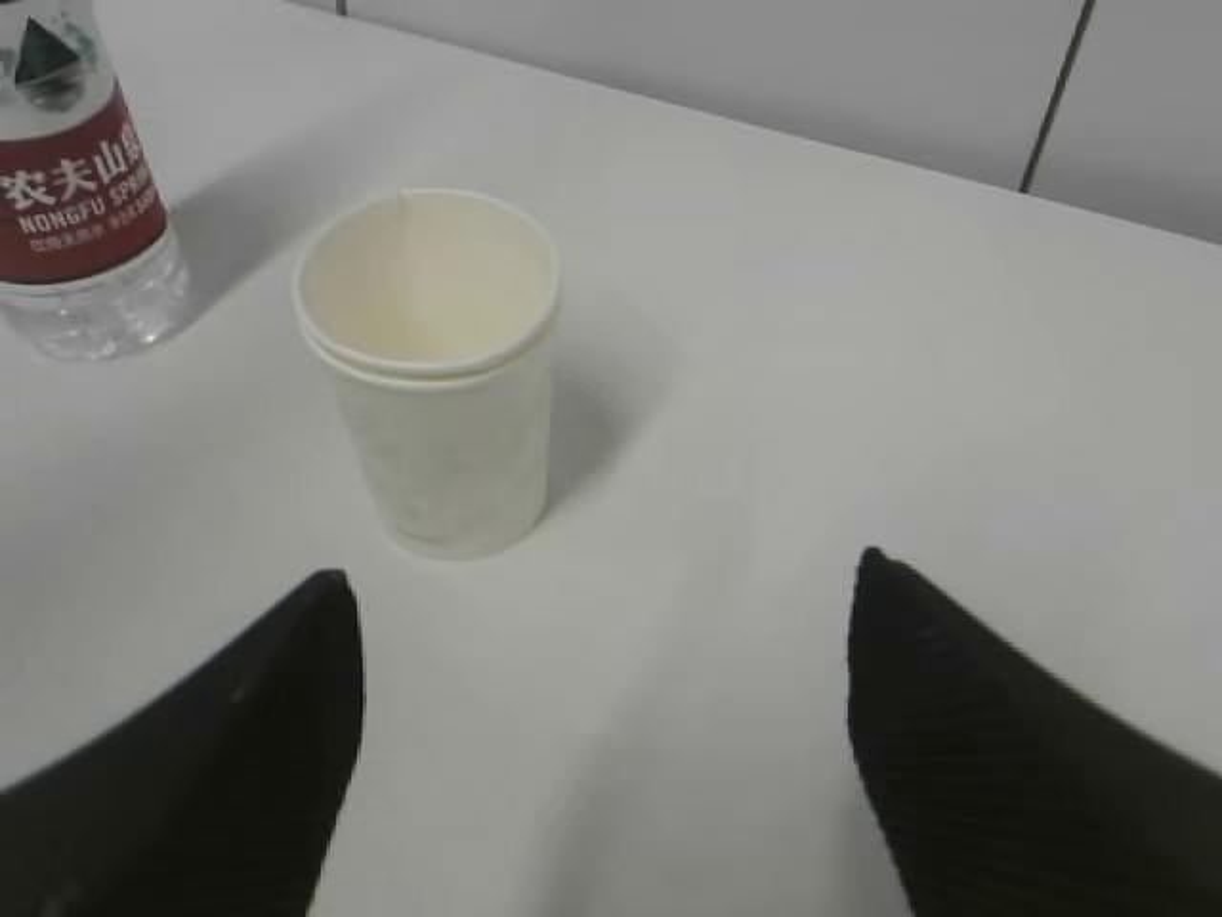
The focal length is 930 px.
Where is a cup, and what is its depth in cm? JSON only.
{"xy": [434, 373], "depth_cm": 21.0}
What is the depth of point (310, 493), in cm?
29.7
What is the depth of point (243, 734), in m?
0.08
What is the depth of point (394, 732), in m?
0.24
